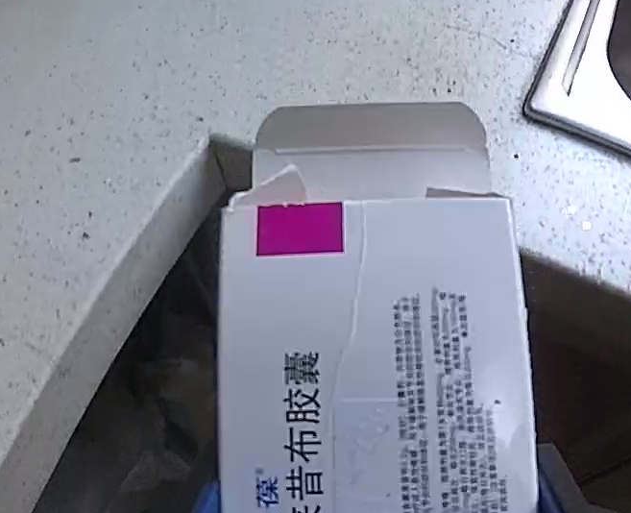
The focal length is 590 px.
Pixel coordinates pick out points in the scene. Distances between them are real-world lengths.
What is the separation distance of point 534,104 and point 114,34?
277 mm

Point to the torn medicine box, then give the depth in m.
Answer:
(376, 451), 0.096 m

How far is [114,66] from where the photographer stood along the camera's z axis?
35.3 cm

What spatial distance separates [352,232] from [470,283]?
0.93 inches

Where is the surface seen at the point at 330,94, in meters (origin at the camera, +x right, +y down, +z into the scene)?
(0.007, -0.090, 0.320)

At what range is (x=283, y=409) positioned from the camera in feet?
0.33

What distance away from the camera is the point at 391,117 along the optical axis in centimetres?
13.7

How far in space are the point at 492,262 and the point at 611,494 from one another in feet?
2.08

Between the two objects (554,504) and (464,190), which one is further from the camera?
(464,190)

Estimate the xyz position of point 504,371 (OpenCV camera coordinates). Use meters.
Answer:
(0.034, 0.020, 0.100)

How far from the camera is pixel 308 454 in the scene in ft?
0.32

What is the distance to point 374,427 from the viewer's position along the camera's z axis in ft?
0.32

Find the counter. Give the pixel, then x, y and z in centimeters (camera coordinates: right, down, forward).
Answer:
(195, 37), at (-7.9, -14.1, 35.8)

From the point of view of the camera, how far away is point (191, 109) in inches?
12.76

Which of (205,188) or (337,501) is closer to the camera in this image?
(337,501)

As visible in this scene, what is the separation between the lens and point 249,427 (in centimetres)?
9.8

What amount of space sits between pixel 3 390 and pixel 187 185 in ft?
0.47

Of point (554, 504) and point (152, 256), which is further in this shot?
point (152, 256)

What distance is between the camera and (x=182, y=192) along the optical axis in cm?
30.8
